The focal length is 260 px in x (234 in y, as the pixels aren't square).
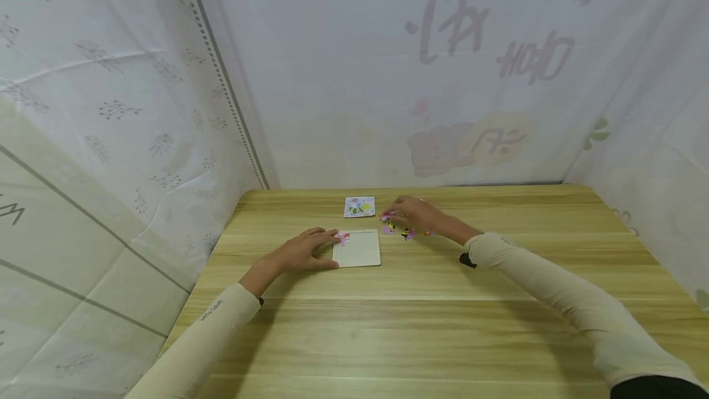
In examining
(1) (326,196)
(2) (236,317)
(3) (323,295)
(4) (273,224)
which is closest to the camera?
(2) (236,317)

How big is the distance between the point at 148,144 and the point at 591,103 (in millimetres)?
907

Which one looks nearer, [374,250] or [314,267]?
[314,267]

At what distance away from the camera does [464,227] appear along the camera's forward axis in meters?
0.513

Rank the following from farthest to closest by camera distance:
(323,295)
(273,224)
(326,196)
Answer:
(326,196), (273,224), (323,295)

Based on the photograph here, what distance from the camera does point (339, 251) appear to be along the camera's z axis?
613mm

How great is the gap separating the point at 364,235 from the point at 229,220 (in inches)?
14.37

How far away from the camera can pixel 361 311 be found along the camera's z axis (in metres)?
0.511

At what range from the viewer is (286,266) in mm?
503

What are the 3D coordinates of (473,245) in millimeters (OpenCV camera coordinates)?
(204, 92, 469)

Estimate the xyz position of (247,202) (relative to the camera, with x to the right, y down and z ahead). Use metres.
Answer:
(-0.328, 0.010, 0.738)

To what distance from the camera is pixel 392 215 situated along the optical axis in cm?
65.3

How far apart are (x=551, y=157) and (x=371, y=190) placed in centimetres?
48.9

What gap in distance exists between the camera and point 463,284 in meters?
0.543

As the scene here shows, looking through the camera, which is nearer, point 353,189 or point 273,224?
point 273,224

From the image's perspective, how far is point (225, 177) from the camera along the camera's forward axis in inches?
25.30

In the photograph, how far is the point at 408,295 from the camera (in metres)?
0.528

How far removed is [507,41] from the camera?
1.565 ft

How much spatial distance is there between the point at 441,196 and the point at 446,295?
0.305 meters

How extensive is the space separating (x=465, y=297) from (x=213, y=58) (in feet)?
2.332

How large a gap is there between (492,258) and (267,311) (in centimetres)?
44.4

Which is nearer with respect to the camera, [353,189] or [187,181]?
[187,181]

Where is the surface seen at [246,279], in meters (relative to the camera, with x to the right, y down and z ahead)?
(-0.200, 0.155, 0.448)
